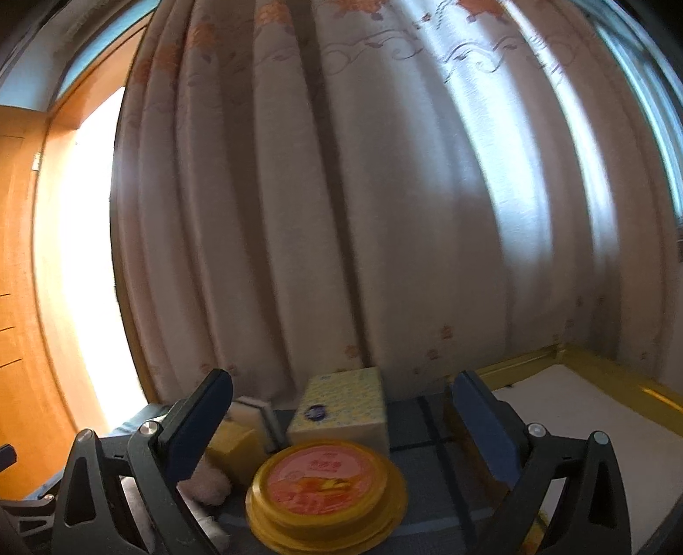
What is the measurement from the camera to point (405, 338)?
33.5 centimetres

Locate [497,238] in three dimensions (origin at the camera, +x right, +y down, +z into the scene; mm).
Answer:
(199, -53, 299)

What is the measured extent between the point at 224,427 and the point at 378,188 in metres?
0.31

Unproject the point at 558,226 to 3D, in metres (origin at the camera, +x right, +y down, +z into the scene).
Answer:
(0.314, -0.079, 0.288)

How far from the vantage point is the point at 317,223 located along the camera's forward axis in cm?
31.2

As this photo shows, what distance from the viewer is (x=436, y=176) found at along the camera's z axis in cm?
29.2

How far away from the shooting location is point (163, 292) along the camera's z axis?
0.32 m

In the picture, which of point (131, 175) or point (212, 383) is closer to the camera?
point (212, 383)

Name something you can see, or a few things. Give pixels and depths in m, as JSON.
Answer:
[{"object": "yellow tin", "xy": [326, 495], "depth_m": 0.131}]

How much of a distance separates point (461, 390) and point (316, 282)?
24.9cm

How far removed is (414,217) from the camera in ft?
1.00

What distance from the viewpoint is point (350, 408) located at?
24.3cm

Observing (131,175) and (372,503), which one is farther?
(131,175)

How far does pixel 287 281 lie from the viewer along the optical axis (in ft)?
1.07

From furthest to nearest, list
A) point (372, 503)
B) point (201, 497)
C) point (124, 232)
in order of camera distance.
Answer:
point (124, 232) > point (201, 497) > point (372, 503)

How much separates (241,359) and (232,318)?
0.198ft

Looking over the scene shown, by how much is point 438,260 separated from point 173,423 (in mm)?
308

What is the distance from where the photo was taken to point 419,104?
277 mm
